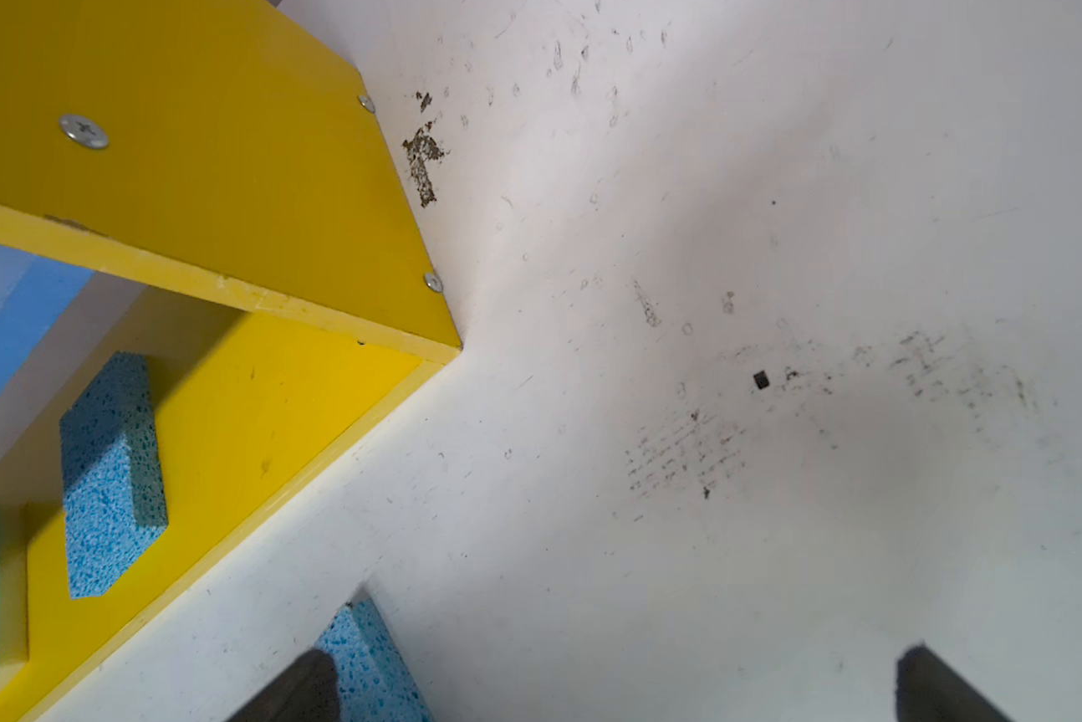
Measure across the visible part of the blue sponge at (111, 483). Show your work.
Real size ≈ 12.4 cm
Endpoints: (101, 370), (120, 577)
Size in the image = √((120 - 101)² + (577 - 370)²) = 208 px
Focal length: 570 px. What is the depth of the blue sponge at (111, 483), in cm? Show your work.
Depth = focal length · real size / size in the image = 570 · 12.4 / 208 = 34.0 cm
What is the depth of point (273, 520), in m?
0.305
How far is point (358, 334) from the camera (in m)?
0.218
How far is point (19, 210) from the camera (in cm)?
12.9
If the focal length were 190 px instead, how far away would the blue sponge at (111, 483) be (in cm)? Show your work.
Depth = focal length · real size / size in the image = 190 · 12.4 / 208 = 11.3 cm
